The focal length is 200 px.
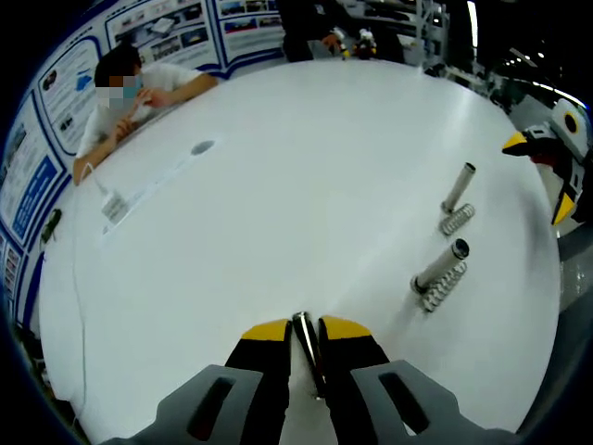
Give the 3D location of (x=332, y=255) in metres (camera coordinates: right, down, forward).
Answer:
(0.023, 0.022, 0.147)

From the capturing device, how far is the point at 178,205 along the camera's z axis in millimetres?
197

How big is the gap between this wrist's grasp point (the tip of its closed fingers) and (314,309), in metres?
0.011

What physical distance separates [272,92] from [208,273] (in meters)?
0.469

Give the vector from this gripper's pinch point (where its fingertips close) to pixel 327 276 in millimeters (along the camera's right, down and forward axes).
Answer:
(15, -23, 22)

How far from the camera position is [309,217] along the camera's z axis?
0.170 m

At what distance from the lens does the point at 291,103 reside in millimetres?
343

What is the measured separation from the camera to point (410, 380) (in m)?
0.047

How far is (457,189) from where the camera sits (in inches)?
5.42

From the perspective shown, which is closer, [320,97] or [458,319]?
[458,319]

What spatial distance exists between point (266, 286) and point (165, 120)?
0.653 m

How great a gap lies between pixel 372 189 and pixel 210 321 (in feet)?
0.603

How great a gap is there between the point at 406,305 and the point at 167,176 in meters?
0.327

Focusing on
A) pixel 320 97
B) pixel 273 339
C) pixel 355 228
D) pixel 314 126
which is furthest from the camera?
pixel 320 97

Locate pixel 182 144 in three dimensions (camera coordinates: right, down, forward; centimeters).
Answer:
(-22.1, -15.4, 29.5)

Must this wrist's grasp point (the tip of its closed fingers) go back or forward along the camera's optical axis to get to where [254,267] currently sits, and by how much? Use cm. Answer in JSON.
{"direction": "forward", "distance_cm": 3.1}

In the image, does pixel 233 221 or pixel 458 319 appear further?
pixel 233 221

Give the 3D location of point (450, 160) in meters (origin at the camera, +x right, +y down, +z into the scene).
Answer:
(0.212, -0.094, 0.209)

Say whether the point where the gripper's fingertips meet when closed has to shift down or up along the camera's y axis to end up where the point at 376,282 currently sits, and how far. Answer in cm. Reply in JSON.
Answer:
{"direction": "up", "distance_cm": 1.9}

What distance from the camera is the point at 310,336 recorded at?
10.9 cm

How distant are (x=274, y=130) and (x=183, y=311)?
0.265 metres

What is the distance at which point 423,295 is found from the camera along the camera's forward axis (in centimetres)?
11.8

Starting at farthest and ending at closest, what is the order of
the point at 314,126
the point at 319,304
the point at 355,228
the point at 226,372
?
the point at 314,126
the point at 355,228
the point at 319,304
the point at 226,372

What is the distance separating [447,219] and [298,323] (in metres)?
0.155

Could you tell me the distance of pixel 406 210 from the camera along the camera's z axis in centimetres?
16.5

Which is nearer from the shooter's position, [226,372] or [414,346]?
[226,372]

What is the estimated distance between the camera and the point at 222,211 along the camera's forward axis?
0.183m
